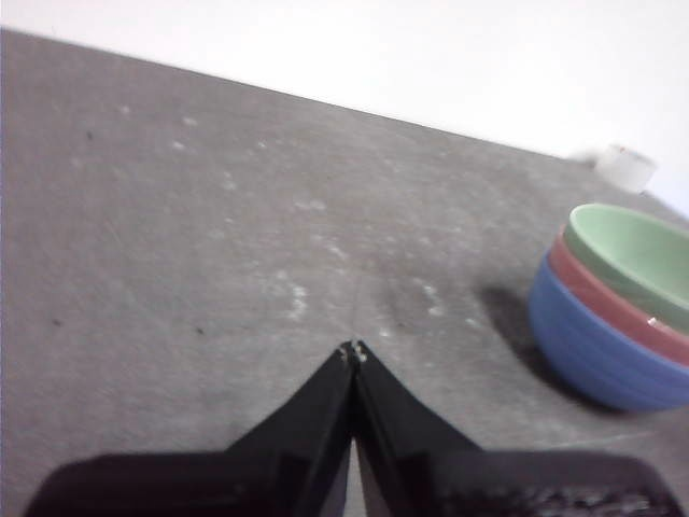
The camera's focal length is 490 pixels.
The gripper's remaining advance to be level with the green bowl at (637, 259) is 27.7 centimetres.
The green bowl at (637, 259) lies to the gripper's right.
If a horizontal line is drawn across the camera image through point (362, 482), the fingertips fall above it.
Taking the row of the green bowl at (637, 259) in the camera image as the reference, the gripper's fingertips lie below it.
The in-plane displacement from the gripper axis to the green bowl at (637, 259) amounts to 24.2 centimetres right and 7.5 centimetres down.
